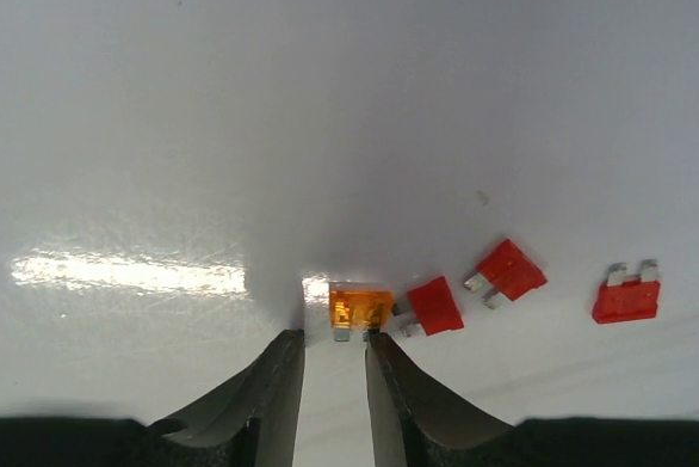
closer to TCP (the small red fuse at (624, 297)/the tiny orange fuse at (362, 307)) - The tiny orange fuse
